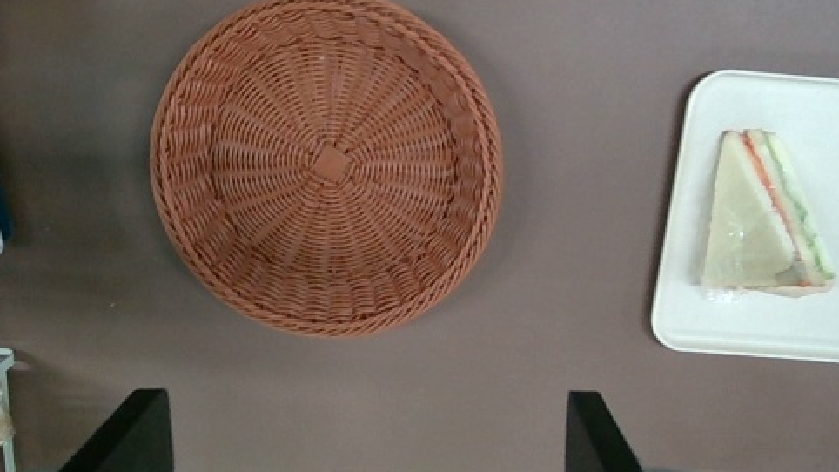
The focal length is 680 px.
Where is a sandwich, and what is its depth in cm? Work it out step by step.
Location: (765, 246)
Edges: (766, 291), (780, 142)
Size in pixels = sqrt((780 - 766)**2 + (291 - 142)**2) = 150 px
True size ~ 13.3 cm
Distance = focal length * true size / size in pixels = 680 * 13.3 / 150 = 60.3 cm
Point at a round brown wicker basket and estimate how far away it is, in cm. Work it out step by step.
Location: (328, 140)
Edges: (152, 163), (500, 163)
Size in pixels = 500 - 152 = 348 px
True size ~ 29.0 cm
Distance = focal length * true size / size in pixels = 680 * 29.0 / 348 = 56.7 cm
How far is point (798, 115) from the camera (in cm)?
59.6
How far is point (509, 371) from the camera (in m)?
0.659
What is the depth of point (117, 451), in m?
0.122
